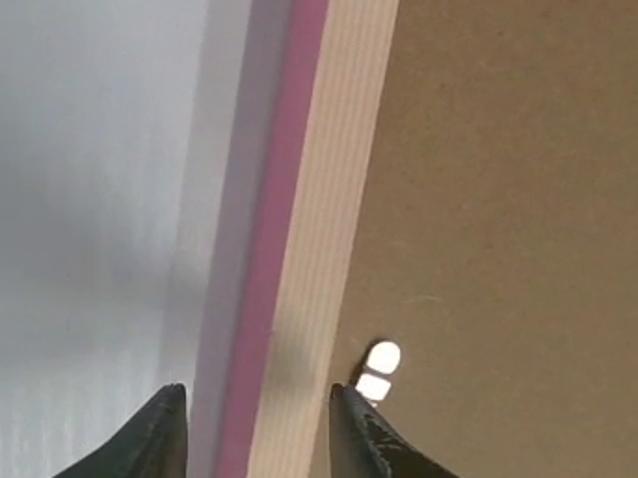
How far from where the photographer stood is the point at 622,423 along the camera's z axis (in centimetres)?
20.2

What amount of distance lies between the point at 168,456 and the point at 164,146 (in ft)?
0.191

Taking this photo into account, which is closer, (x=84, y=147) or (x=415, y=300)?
(x=84, y=147)

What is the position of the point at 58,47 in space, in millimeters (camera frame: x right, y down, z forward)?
(-47, -34, 129)

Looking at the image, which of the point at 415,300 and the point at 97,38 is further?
the point at 415,300

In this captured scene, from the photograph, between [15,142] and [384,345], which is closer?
[15,142]

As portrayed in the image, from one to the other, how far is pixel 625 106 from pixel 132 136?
114mm

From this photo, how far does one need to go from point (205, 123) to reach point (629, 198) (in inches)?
4.20

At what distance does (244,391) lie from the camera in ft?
0.505

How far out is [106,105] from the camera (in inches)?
5.27

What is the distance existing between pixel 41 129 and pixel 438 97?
8.0cm

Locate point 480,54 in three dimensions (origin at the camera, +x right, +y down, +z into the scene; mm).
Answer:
(33, -39, 160)

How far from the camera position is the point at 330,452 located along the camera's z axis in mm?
163

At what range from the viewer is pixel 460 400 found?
17.8cm

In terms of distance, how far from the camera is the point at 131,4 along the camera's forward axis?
133 mm

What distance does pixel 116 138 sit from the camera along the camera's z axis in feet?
0.444

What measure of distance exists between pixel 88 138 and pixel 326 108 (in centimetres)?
4.5

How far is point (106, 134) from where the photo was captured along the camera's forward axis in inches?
5.30

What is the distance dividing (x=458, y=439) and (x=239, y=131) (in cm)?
9.3

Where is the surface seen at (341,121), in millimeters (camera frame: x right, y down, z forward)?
(3, -23, 145)

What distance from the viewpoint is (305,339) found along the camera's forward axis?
0.502ft
